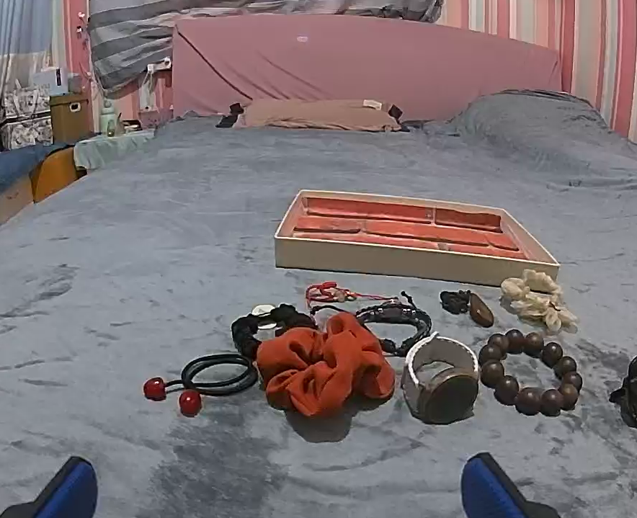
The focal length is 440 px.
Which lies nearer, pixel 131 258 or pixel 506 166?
pixel 131 258

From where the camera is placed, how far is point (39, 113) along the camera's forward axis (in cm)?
178.6

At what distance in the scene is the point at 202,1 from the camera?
1.90 meters

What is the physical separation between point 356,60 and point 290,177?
53.68 inches

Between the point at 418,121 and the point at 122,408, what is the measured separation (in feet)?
6.48

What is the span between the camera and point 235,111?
2025mm

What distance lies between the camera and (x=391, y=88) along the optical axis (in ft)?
6.64

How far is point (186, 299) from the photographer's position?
41.9 cm

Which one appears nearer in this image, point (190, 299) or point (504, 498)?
point (504, 498)

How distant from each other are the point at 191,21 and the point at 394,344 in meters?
2.14

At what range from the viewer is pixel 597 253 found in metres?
0.63

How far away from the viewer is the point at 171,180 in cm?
88.7

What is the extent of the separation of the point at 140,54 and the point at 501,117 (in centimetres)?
172.4

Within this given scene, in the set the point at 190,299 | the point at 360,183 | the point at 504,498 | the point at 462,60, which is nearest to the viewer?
the point at 504,498

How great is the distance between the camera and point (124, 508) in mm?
196

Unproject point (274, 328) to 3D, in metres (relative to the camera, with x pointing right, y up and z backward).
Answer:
(-0.038, -0.060, -0.380)

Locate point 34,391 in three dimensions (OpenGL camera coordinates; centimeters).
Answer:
(-21.3, -9.4, -27.4)

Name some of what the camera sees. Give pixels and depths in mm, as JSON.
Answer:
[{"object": "tray", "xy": [413, 258], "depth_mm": 479}]
